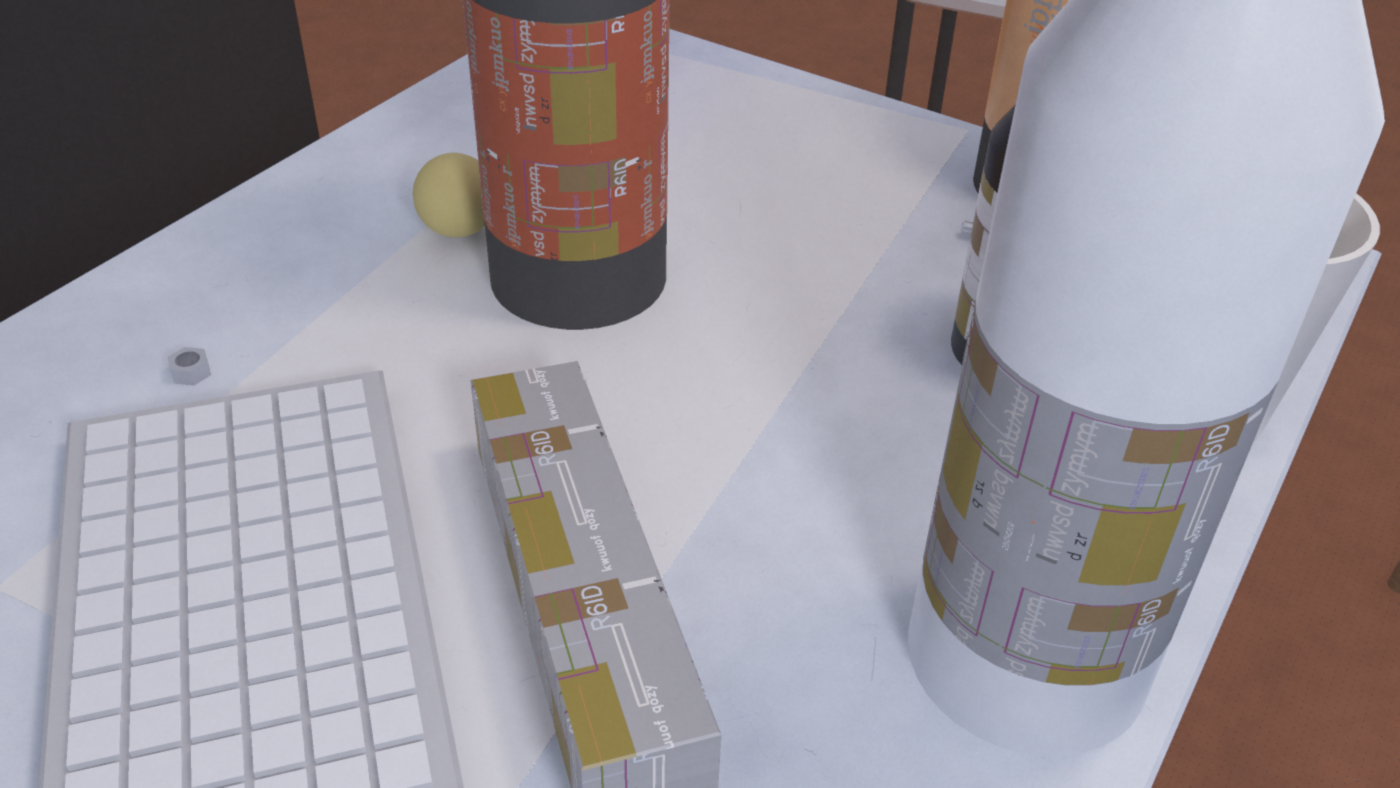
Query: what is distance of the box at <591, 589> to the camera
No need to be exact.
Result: The camera is 45 centimeters from the box at <591, 589>.
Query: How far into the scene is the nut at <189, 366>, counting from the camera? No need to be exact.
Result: I'd estimate 58 centimeters.
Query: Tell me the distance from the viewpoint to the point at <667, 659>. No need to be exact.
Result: 43 centimeters, roughly.
